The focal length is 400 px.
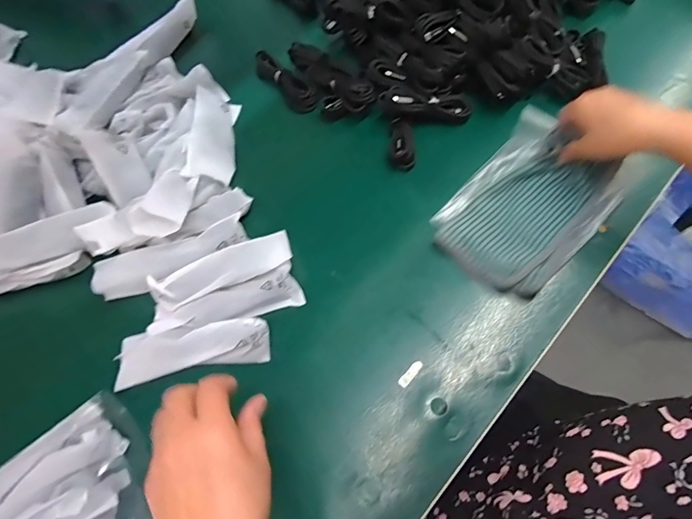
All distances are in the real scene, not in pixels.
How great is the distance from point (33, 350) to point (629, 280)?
1280 mm

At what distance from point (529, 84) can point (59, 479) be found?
25.34 inches

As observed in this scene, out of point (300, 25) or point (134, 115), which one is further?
point (300, 25)

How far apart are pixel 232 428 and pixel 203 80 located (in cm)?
45.9

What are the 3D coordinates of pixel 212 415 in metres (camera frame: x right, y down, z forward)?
(-0.088, 0.105, 0.280)

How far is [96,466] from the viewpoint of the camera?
14.28 inches

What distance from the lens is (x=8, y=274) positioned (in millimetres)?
453

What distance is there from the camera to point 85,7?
698 mm

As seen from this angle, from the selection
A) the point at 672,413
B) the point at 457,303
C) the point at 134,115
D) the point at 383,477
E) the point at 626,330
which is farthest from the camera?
the point at 626,330

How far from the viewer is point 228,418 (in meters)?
0.284

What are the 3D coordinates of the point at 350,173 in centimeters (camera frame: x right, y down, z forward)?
(1.0, -11.7, 54.5)

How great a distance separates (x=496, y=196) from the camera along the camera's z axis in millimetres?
441

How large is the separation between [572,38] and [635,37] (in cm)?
24.9

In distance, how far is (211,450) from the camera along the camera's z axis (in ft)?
0.859

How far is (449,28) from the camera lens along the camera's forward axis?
491mm

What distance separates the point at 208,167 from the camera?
1.561ft

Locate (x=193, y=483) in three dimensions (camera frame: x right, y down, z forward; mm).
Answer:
(-89, 134, 250)

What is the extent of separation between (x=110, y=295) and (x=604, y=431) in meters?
0.462

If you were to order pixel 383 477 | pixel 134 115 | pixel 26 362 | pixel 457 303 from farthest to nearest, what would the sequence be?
pixel 26 362 > pixel 134 115 > pixel 457 303 > pixel 383 477

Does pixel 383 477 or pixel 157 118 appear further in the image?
pixel 157 118

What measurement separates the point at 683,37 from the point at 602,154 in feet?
1.424

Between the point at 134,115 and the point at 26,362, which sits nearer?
the point at 134,115

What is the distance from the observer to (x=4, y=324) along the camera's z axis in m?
0.695
